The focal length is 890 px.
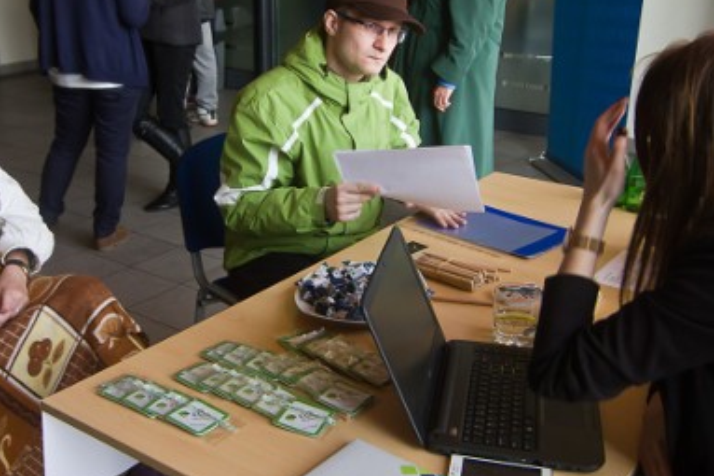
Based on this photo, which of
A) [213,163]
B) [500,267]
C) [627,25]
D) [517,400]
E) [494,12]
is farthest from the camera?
[627,25]

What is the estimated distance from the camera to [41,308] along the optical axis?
186cm

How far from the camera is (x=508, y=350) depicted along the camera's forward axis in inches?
58.5

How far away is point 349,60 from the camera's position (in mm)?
2055

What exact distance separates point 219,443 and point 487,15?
231cm

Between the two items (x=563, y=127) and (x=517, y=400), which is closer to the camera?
(x=517, y=400)

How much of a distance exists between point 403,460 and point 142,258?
2658mm

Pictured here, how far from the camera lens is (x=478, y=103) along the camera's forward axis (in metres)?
3.35

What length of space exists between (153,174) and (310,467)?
3.83 meters

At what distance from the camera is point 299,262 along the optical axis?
82.6 inches

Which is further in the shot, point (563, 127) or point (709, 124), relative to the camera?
point (563, 127)

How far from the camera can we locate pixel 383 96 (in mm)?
2261

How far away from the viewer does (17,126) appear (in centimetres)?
575

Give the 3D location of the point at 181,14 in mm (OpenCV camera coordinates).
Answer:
(-800, -1021, 4005)

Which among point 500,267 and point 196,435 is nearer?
point 196,435

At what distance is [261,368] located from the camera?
140 cm

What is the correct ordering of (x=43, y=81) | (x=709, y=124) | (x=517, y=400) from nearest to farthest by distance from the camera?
(x=709, y=124), (x=517, y=400), (x=43, y=81)

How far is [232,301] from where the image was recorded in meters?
2.16

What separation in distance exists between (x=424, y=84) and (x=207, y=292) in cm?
145

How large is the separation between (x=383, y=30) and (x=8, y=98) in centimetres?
527

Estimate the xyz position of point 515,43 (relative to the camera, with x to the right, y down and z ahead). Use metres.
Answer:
(0.97, -1.20, 5.56)

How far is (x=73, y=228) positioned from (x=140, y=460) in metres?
3.01

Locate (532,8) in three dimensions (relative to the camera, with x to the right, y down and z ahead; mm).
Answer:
(1049, -1380, 5419)
